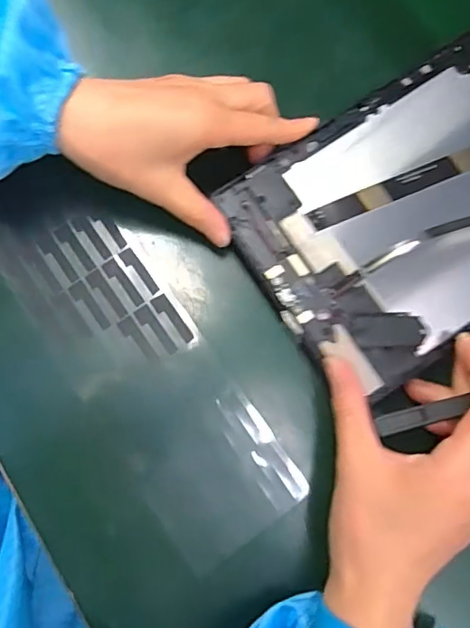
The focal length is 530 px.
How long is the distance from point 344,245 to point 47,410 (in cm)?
20.5

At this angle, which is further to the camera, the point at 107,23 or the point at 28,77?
the point at 107,23

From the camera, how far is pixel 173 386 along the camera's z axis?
32.8 centimetres

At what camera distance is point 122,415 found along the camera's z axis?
0.325m

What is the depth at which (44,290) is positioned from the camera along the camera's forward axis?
0.327 meters

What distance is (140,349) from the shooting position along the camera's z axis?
32.9 centimetres

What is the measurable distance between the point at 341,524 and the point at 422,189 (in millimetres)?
196

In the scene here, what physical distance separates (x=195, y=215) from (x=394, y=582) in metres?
0.213

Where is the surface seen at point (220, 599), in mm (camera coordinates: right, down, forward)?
(-11, 159, 314)

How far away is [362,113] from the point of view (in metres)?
0.327

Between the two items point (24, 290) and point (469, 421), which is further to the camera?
point (24, 290)

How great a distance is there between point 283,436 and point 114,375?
0.356 ft

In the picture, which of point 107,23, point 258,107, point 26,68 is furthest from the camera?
point 107,23

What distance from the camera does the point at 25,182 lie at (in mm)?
335

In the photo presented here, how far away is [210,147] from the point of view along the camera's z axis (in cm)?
29.3

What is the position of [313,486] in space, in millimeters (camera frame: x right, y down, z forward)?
(43, 97, 320)

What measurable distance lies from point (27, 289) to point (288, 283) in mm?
164

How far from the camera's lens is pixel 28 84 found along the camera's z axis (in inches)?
10.01

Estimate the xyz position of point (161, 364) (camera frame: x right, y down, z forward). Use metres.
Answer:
(-0.048, 0.029, 0.329)

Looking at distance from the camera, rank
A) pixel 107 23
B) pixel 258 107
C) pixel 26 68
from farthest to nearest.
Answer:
pixel 107 23
pixel 258 107
pixel 26 68

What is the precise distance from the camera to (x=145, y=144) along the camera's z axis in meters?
0.272

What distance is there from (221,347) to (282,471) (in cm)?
8.1

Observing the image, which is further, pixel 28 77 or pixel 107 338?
pixel 107 338
